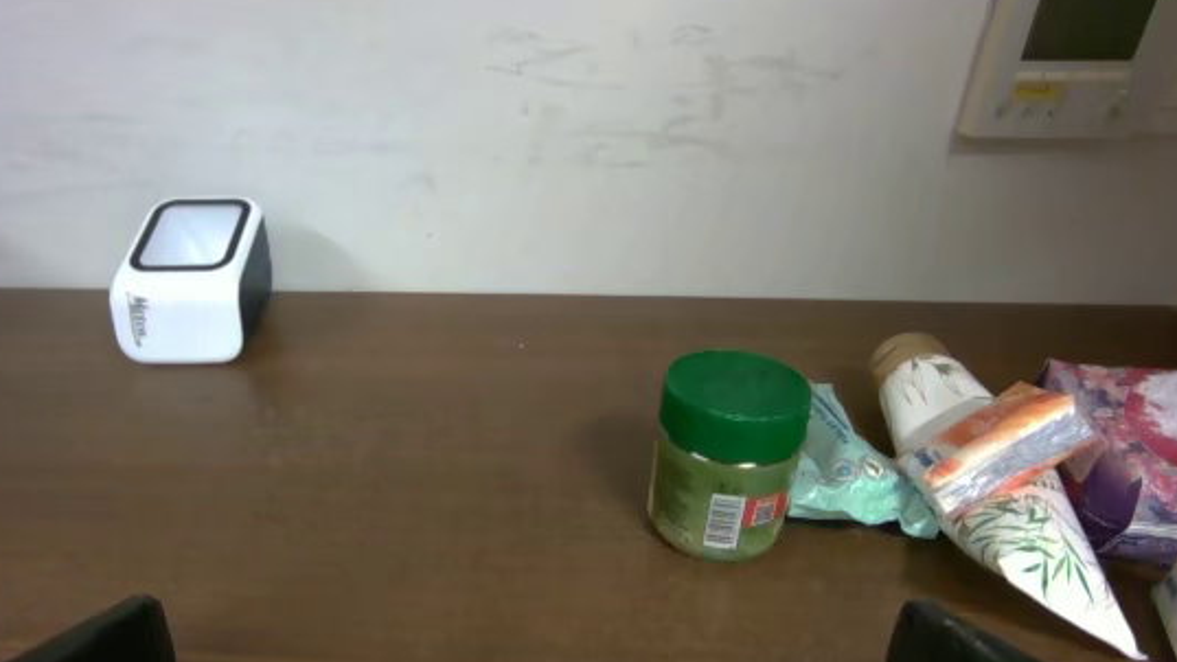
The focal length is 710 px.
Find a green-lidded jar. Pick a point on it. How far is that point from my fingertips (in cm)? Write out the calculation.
Where the fingertips would meet: pixel (520, 638), depth ≈ 9.5 cm
Green-lidded jar: pixel (735, 404), depth ≈ 31.3 cm
Forward = object depth - fingertip depth = 31.3 - 9.5 = 21.8 cm
Right of the fingertips ≈ 9.4 cm
Down from the fingertips ≈ -2.3 cm
Distance = √(forward² + right² + down²) = √(21.8² + 9.4² + (-2.3)²) = 23.9 cm
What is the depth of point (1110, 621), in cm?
29.1
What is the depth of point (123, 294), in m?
0.49
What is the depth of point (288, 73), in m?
0.55
